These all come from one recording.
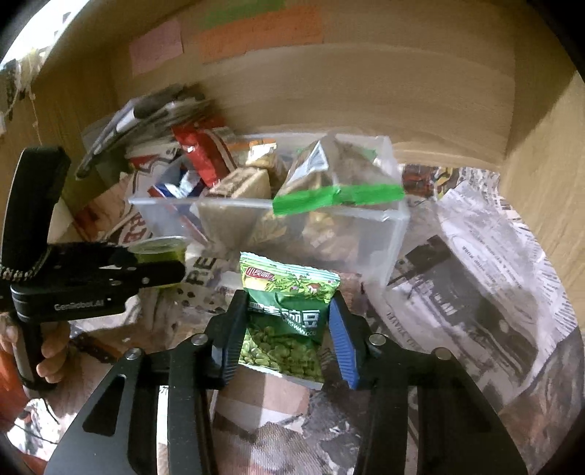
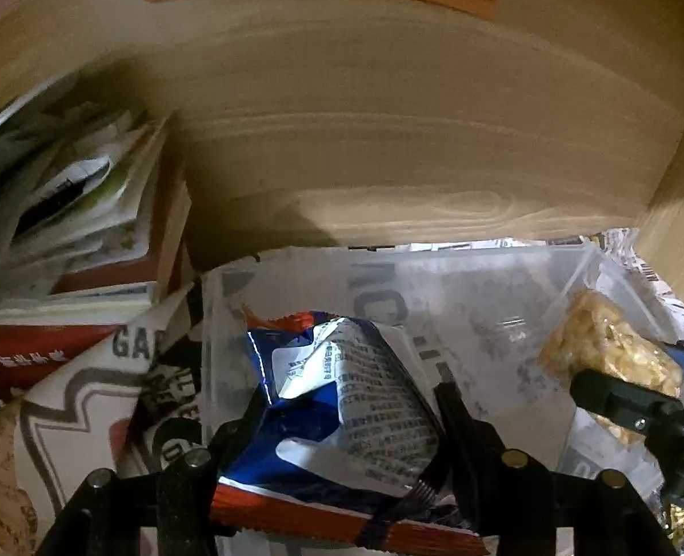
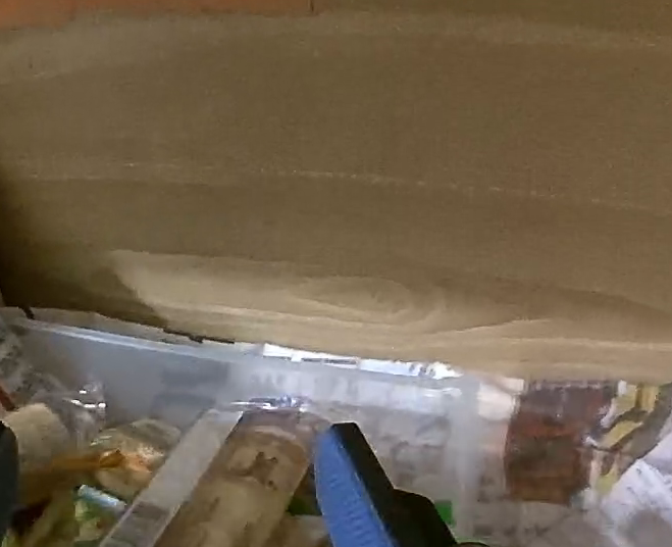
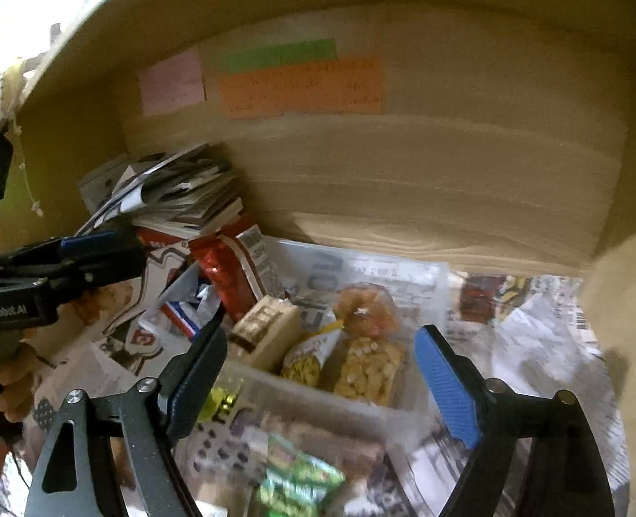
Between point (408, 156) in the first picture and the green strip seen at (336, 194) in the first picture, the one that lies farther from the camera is point (408, 156) in the first picture.
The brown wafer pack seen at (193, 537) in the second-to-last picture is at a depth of 15.8 cm.
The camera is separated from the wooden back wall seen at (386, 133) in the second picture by 21.7 cm.
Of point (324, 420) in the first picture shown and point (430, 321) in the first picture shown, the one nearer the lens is point (324, 420) in the first picture shown.
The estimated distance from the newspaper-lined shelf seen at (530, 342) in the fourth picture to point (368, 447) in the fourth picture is 22.0 cm.
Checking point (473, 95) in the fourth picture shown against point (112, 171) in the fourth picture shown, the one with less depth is point (473, 95) in the fourth picture shown.
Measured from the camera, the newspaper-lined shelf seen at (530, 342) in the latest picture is 23.6 cm away.
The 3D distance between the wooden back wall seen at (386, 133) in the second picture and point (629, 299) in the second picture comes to 19.7 cm.
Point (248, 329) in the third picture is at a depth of 36.2 cm.
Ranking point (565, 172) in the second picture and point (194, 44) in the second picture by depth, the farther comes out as point (565, 172) in the second picture.
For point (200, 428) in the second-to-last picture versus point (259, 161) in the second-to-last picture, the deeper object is point (259, 161) in the second-to-last picture.
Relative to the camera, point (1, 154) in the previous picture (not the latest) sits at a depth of 31.9 cm.
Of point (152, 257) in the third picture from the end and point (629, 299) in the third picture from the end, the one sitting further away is point (629, 299) in the third picture from the end.
